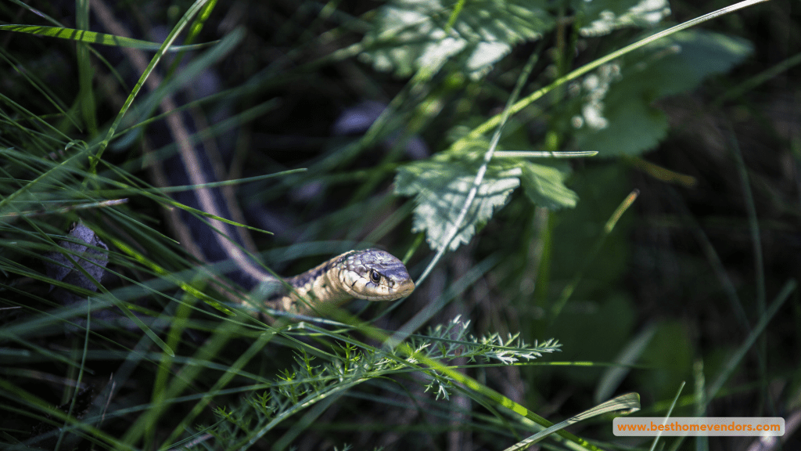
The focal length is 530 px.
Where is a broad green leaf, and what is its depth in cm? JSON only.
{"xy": [644, 84], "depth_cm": 14.5}
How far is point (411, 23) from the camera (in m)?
0.14
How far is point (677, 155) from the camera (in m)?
0.20
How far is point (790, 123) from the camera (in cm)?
18.7
